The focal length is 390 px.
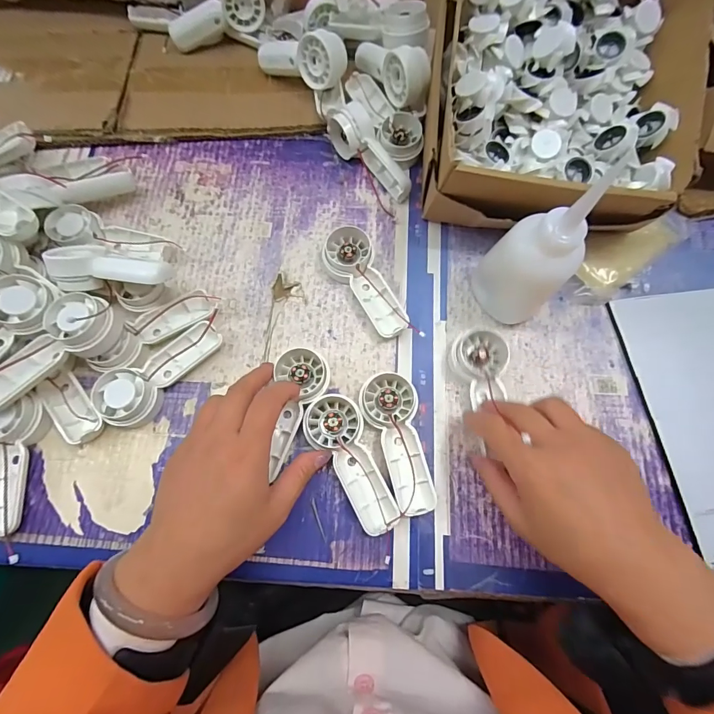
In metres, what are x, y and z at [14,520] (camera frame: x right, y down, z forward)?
(-0.255, 0.121, 0.287)

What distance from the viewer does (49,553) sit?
0.292 meters

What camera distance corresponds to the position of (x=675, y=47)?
12.47 inches

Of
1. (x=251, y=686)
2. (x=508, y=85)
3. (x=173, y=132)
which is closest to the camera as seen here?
(x=251, y=686)

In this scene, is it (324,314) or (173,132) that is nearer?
(324,314)

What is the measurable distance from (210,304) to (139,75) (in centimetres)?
30.3

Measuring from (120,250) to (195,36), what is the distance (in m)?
0.277

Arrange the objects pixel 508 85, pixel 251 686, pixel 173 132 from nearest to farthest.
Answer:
pixel 251 686, pixel 508 85, pixel 173 132

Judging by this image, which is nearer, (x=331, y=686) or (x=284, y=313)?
(x=331, y=686)

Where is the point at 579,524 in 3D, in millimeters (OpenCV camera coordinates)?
(128, 97, 223)

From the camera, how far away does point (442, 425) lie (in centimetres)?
32.8

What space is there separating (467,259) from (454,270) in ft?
0.057

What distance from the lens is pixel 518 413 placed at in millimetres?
277

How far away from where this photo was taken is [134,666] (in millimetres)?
203

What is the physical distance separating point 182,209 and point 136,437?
0.230m

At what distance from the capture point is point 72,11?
49.5 centimetres

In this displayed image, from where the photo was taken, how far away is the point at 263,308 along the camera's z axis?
36.0cm

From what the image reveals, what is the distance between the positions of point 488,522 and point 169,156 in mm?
473

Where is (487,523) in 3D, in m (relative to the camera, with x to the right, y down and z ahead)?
(0.102, 0.131, 0.303)

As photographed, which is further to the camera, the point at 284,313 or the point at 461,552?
the point at 284,313

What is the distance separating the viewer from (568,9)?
1.042 ft

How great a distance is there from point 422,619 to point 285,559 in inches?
4.80

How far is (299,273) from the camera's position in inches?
14.47
